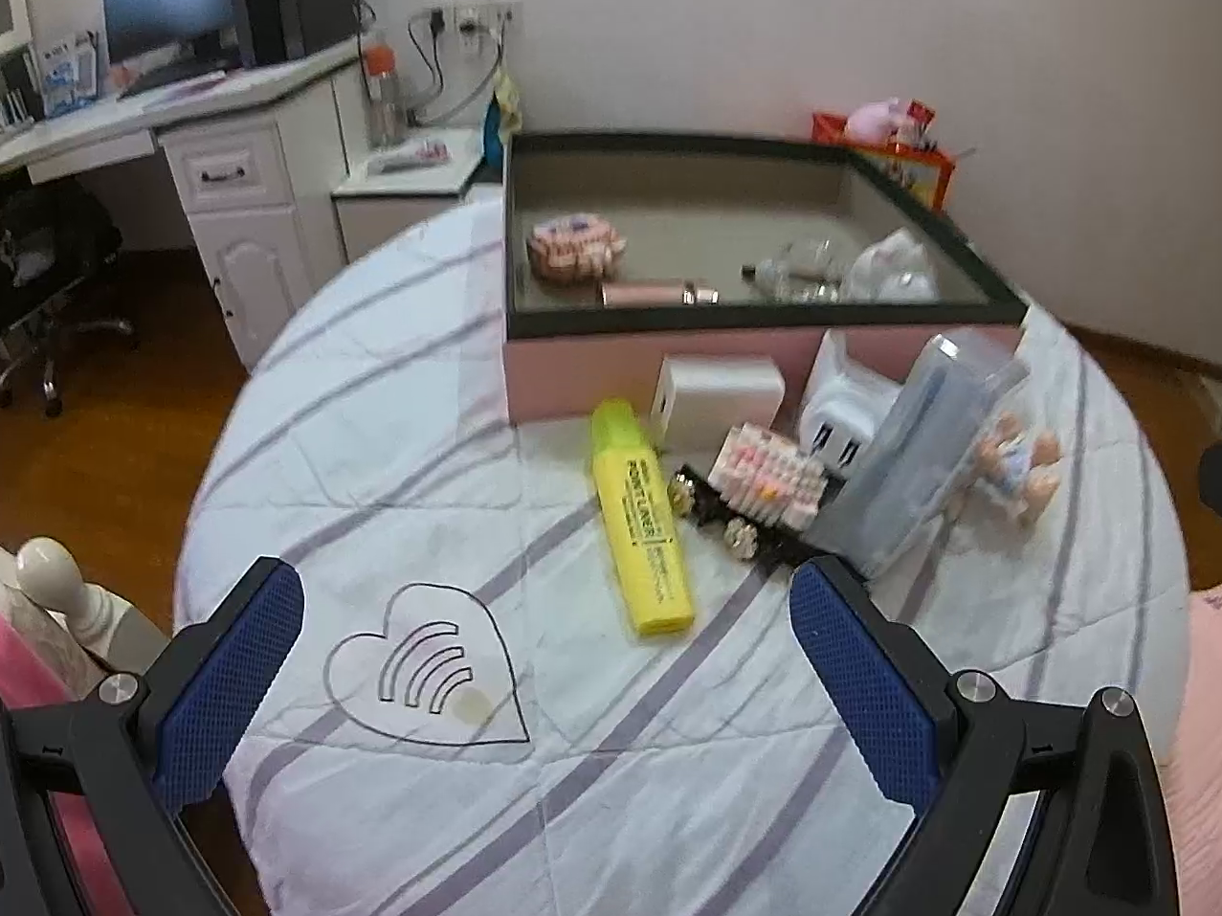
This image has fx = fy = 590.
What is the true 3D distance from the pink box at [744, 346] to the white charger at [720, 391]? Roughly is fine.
About 0.03 m.
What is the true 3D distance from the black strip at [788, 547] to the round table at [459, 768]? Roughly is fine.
About 0.14 m.
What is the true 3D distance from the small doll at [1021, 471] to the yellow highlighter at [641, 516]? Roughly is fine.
About 0.17 m.
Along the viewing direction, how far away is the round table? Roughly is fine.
About 0.15 m.
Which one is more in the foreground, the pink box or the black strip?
The black strip.
